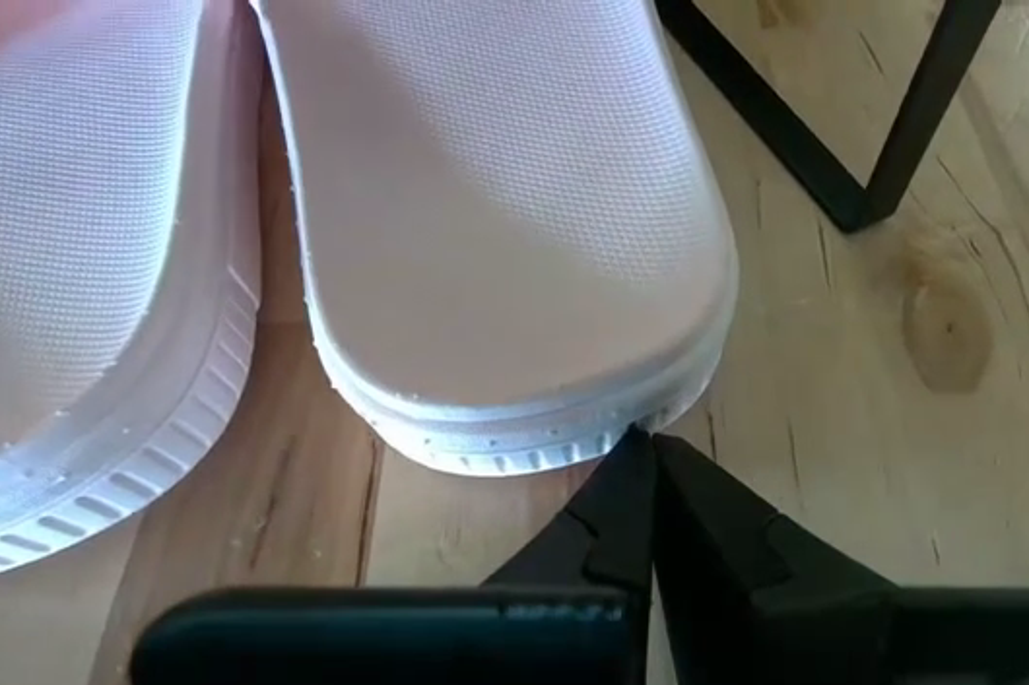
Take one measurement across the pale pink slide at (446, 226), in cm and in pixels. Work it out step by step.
Actual size ≈ 8.4 cm
Endpoints: (301, 253), (713, 178)
Apparent size = √((713 - 301)² + (253 - 178)²) = 419 px
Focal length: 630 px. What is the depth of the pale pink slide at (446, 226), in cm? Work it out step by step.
Depth = focal length × actual size / apparent size = 630 × 8.4 / 419 = 12.6 cm
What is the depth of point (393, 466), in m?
0.12
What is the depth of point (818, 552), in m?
0.07
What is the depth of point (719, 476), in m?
0.09
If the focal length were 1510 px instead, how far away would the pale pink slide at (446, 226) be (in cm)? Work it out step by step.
Depth = focal length × actual size / apparent size = 1510 × 8.4 / 419 = 30.3 cm
